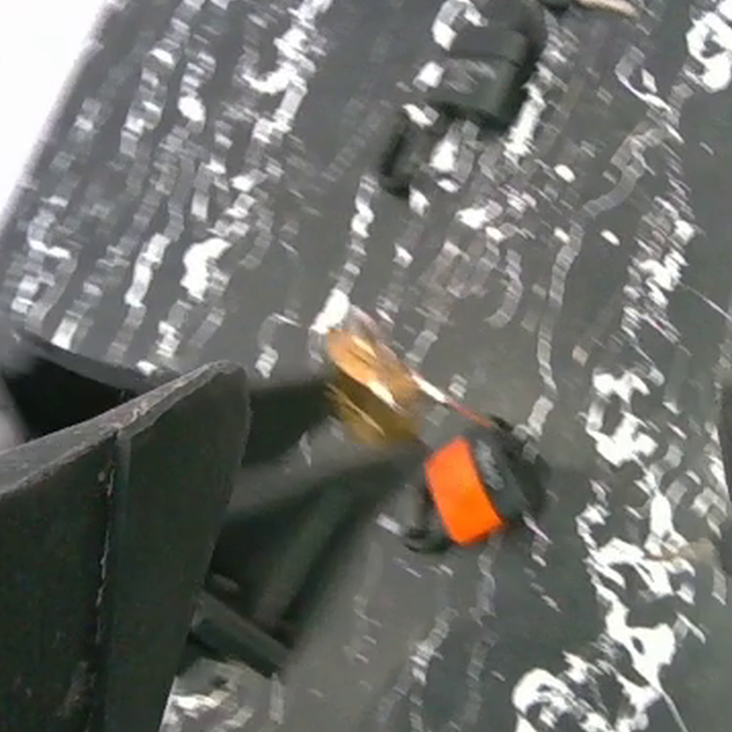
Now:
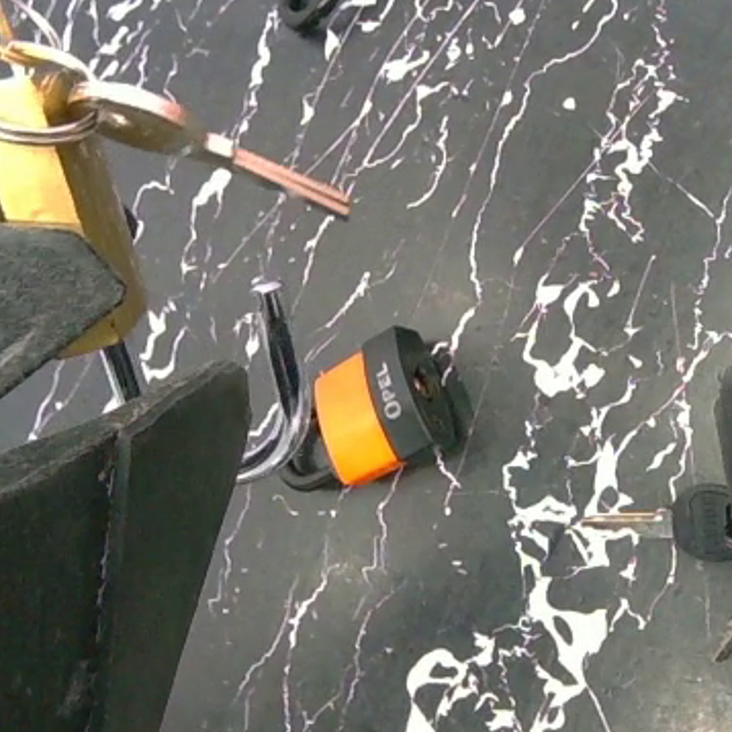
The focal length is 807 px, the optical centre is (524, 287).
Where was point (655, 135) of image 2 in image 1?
[678, 257]
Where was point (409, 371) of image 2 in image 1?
[503, 450]
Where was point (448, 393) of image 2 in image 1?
[532, 466]
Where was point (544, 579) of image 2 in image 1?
[623, 609]
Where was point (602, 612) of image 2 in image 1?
[667, 628]
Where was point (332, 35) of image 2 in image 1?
[418, 194]
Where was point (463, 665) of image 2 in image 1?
[558, 681]
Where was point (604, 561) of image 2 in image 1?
[667, 589]
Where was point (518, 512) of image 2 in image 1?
[593, 553]
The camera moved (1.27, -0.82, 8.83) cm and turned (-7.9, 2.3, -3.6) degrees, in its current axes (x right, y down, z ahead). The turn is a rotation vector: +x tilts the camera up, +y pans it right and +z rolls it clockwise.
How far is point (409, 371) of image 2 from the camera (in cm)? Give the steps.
Same point in image 1: (503, 450)
Lens distortion: small
Without the rotation = (503, 450) rotated by (7.9, -2.3, 3.6) degrees = (465, 334)
Disparity in x = 465 − 409 = 56 px
Pixels from centre = 465 − 524 = -59 px
Depth = (focal length × move right − pixels from centre × move ahead) / disparity = (807 × 1.27 − (-59) × 8.83) / 56 = (1024.89 − (-520.97)) / 56 = 1545.86 / 56 = 27.6 cm
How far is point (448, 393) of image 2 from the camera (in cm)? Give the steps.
Same point in image 1: (532, 466)
Lens distortion: small
Without the rotation = (532, 466) rotated by (7.9, -2.3, 3.6) degrees = (492, 351)
Disparity in x = 492 − 448 = 44 px
Pixels from centre = 492 − 524 = -32 px
Depth = (focal length × move right − pixels from centre × move ahead) / disparity = (807 × 1.27 − (-32) × 8.83) / 44 = (1024.89 − (-282.56)) / 44 = 1307.45 / 44 = 29.7 cm
